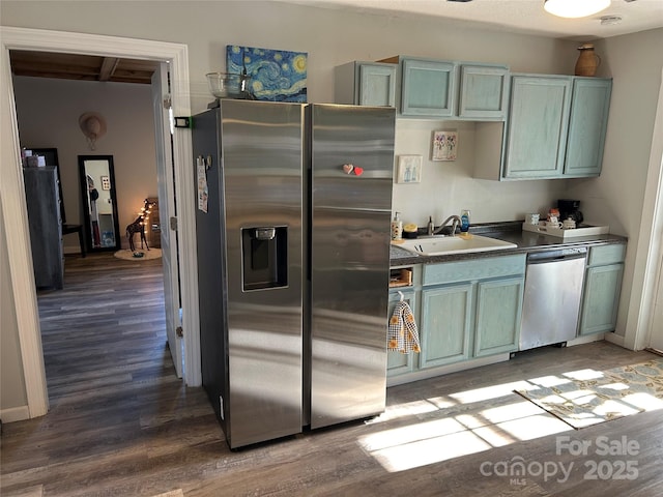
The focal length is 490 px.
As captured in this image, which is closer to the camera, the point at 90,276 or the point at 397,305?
the point at 397,305

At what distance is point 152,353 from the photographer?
3.79 meters

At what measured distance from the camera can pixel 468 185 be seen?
13.0 feet

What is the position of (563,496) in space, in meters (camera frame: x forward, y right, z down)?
(2.30, 1.09, 1.16)

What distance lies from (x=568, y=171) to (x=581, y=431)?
2061mm

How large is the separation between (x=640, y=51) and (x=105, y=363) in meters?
4.63

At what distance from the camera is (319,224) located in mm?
2525

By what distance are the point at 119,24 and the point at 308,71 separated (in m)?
1.13

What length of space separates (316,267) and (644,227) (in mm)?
2806

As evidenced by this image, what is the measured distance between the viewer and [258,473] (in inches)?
96.0

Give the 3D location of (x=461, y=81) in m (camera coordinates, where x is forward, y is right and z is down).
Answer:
(3.34, 0.89, -1.14)

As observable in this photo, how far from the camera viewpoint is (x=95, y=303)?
4914 mm

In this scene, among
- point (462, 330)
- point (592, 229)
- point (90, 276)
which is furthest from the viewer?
point (90, 276)

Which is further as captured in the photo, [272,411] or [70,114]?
[70,114]

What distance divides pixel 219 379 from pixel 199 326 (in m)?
0.57

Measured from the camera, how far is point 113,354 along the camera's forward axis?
376 cm

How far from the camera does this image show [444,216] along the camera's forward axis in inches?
154

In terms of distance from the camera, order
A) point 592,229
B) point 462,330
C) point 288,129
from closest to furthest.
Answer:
point 288,129, point 462,330, point 592,229

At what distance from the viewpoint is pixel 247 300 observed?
2.46 metres

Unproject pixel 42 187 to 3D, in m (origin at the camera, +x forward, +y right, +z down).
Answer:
(5.25, -3.09, -0.65)

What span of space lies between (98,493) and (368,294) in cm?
162

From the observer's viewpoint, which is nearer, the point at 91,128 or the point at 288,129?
the point at 288,129

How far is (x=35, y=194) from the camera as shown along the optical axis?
5.22m
